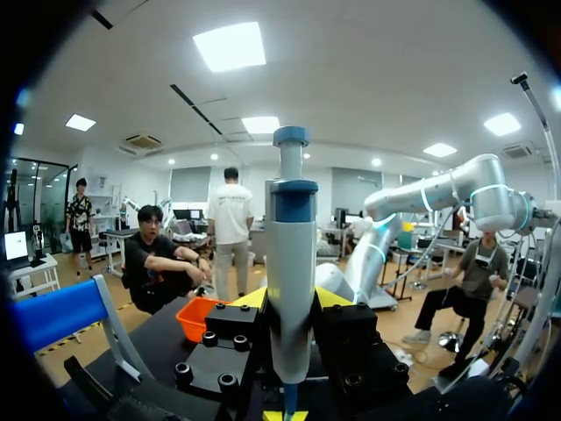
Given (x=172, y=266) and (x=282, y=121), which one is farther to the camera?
(x=282, y=121)

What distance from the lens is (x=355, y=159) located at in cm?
432.2

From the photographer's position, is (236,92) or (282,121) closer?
(236,92)

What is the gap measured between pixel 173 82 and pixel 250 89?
0.98 metres

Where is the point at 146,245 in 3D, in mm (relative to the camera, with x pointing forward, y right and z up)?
(1098, -1079, -195)

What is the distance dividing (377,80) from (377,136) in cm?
166.0

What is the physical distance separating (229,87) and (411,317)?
349.9 centimetres

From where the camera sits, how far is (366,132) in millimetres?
2914

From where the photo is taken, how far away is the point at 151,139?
277.8cm

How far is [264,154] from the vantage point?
14.222 feet

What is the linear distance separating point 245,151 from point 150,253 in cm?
348.2

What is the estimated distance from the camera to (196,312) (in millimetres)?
512

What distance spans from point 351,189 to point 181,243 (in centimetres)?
474.9

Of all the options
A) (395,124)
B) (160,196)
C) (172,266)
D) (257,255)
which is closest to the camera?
(172,266)

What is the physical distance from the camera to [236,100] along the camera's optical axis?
6.786ft

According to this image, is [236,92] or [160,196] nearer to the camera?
[236,92]

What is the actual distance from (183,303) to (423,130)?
3688 millimetres

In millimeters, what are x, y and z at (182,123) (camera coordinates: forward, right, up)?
(2478, -1813, 1638)

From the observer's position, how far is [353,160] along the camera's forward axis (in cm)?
449.6

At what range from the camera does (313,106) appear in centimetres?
225.0

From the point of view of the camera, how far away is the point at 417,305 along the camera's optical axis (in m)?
1.86

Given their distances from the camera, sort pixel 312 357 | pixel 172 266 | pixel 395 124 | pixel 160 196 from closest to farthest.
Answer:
pixel 312 357
pixel 172 266
pixel 395 124
pixel 160 196

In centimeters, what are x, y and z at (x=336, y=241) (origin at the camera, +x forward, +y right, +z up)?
(465.5, 120.1, -56.9)
